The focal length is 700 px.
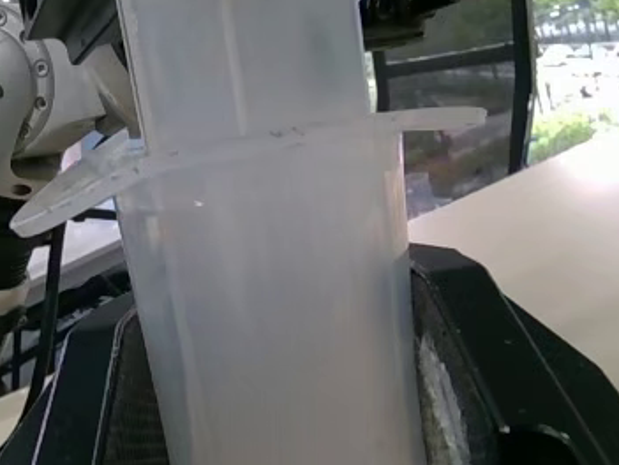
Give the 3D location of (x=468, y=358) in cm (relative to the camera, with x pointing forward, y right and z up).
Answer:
(6.8, 1.5, -1.2)

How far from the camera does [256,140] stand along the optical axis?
74 mm

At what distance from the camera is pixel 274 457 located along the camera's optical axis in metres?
0.079

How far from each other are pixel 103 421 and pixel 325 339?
0.083 feet

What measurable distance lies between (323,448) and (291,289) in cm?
1.9

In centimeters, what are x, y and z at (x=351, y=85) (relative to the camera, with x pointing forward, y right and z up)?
(7.9, 0.4, 1.6)

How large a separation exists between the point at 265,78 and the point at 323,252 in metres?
0.020

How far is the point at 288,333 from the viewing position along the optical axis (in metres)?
0.076

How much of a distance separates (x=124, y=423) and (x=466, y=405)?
3.4cm

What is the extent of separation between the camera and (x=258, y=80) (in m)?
0.076

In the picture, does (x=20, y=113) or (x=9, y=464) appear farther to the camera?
(x=20, y=113)

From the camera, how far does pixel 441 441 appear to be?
78mm

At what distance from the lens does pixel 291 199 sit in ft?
0.242

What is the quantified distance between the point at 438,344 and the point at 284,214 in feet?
0.070

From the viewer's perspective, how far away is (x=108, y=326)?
8.0 centimetres

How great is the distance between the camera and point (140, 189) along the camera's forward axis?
0.075 metres

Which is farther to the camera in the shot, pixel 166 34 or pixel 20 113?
pixel 20 113

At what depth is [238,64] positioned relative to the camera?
76 mm

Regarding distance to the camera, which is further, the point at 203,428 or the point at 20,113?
the point at 20,113

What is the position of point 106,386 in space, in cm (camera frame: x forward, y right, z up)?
(7.0, -2.1, -1.6)
